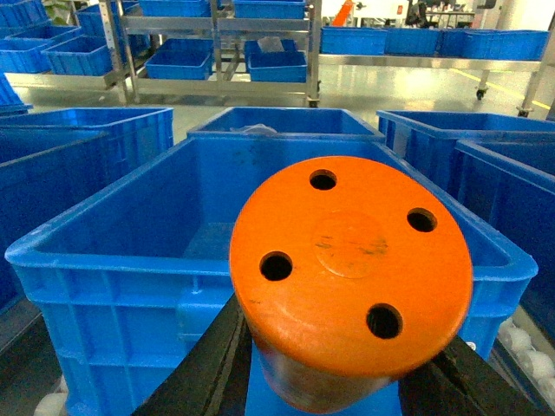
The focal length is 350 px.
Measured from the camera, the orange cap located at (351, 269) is 2.4 inches away.
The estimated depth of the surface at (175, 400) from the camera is 2.5 inches.
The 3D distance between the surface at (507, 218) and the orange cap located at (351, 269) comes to 19.5 inches.
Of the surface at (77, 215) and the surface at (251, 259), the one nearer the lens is the surface at (251, 259).
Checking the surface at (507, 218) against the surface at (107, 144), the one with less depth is the surface at (507, 218).
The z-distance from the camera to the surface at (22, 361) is 13.6 inches.
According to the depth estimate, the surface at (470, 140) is 23.5 inches from the camera.
